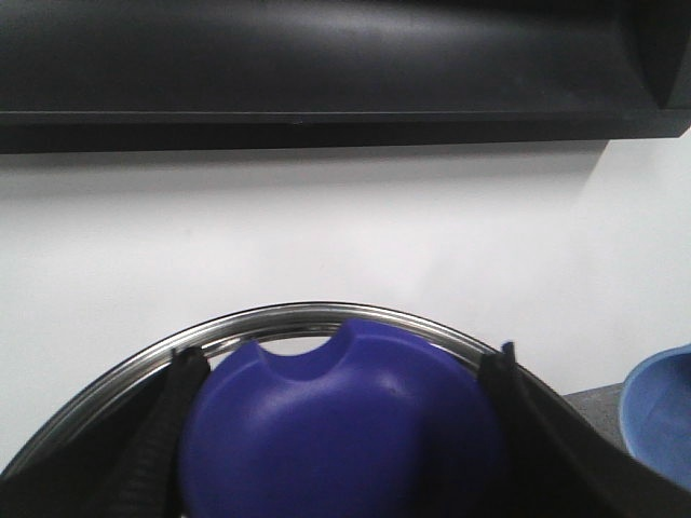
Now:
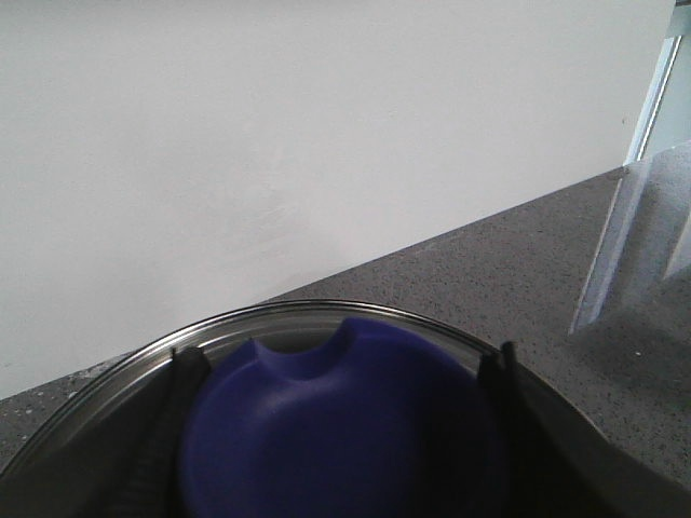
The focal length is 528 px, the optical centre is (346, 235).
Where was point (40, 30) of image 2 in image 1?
[361, 220]
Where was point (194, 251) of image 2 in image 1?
hidden
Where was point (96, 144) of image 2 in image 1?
[372, 290]
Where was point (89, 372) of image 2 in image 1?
hidden
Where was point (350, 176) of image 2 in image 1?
[535, 328]
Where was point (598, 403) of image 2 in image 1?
out of view
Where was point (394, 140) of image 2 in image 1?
[575, 304]
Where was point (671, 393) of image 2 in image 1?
out of view
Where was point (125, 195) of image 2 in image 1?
hidden
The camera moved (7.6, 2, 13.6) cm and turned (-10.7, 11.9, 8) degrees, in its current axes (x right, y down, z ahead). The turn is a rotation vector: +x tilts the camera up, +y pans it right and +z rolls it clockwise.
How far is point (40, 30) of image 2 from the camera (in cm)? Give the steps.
Match in image 1: (361, 220)
Lens distortion: small
With the camera's turn undone = (361, 220) rotated by (10.7, -11.9, -8) degrees = (240, 124)
Shift in x = 240 - 40 = 200 px
Pixels from centre = 240 - 346 = -106 px
Depth = (focal length * move right - pixels from centre * move ahead) / shift = (528 * 7.6 - (-106) * 13.6) / 200 = (4012.8 - (-1441.6)) / 200 = 5454.4 / 200 = 27.3 cm
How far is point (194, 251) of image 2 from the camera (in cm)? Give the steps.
Match in image 1: hidden, so can't triangulate
Depth by eye ≈ 39.2 cm
